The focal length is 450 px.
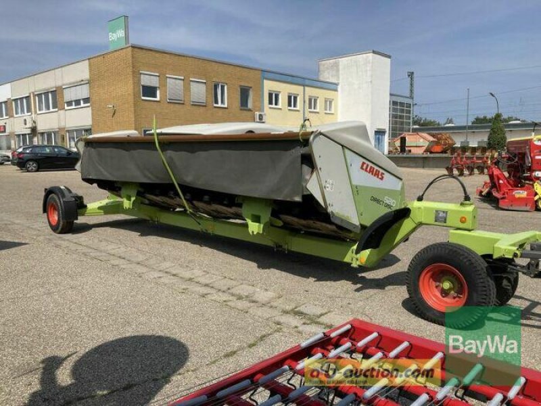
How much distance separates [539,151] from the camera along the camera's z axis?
11859mm

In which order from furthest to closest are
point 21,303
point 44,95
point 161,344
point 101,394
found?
point 44,95
point 21,303
point 161,344
point 101,394

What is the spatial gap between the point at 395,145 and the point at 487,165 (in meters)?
20.5

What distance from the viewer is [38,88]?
35.0 meters

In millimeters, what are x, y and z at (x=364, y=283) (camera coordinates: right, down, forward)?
(1150, 984, 5523)

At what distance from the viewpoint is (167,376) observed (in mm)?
3236

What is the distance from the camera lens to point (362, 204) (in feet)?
16.4

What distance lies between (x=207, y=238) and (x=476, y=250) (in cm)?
478

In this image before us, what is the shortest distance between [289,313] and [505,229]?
259 inches

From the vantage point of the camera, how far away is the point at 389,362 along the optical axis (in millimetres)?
2619

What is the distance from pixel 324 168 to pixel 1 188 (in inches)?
607

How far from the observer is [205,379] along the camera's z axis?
321 centimetres

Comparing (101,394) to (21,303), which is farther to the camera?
(21,303)

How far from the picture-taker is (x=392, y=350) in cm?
275

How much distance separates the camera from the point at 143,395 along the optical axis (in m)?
3.00

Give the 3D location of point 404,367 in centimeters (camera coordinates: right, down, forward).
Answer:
(77, 94, 258)

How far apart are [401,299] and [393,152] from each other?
133 feet

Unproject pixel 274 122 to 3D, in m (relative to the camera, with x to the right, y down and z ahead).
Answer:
(0.35, -6.33, 35.53)

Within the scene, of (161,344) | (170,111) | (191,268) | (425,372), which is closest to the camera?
(425,372)

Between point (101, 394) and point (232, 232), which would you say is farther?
point (232, 232)

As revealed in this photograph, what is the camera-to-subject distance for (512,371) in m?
2.36

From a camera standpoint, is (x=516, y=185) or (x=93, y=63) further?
(x=93, y=63)

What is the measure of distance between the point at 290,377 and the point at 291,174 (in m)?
2.68
